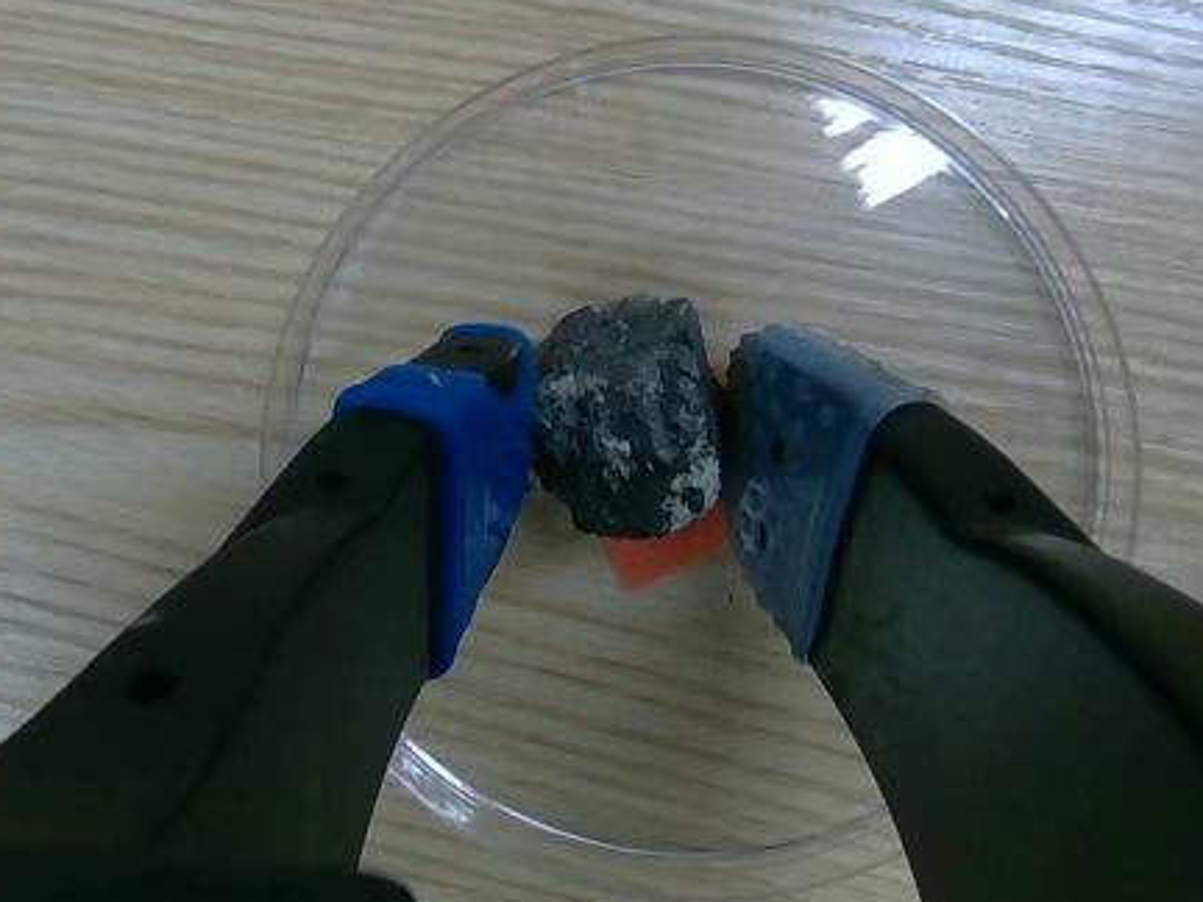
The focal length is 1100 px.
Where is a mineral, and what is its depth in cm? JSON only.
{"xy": [625, 416], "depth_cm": 12.9}
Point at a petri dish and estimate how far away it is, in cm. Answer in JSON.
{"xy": [444, 229], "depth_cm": 13.2}
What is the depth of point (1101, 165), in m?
0.126
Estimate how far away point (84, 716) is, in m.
0.071
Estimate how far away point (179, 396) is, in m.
0.135
